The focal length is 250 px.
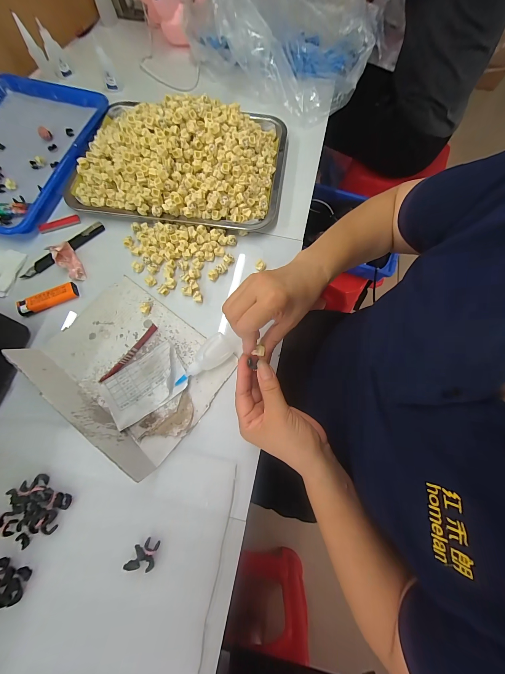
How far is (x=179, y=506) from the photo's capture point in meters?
0.292

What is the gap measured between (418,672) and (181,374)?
340mm

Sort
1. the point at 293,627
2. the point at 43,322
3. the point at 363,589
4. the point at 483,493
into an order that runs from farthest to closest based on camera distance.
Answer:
the point at 293,627 → the point at 43,322 → the point at 363,589 → the point at 483,493

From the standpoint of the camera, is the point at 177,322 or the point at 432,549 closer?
the point at 432,549

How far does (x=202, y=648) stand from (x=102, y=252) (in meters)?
0.519

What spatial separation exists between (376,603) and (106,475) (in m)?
0.311

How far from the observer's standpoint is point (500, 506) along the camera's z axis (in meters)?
0.149

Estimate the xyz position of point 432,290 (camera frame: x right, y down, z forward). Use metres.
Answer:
(0.156, -0.040, 0.216)

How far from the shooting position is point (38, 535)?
0.929 ft

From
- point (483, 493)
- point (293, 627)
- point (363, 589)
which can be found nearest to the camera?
point (483, 493)

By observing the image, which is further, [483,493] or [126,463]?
[126,463]

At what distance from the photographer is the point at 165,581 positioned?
0.269m

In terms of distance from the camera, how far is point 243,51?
18.53 inches

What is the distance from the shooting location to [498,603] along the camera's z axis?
14.0 centimetres

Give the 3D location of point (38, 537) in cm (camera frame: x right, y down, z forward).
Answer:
(-24.3, 22.7, 28.3)

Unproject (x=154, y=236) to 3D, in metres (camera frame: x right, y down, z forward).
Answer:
(-0.158, -0.160, 0.401)

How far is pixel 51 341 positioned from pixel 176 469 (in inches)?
9.95

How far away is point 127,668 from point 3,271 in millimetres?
523

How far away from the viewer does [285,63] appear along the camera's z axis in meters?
0.468

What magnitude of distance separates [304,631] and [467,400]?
0.897m

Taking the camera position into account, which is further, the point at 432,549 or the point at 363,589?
the point at 363,589

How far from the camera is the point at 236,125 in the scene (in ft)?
1.342

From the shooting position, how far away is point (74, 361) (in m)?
0.348
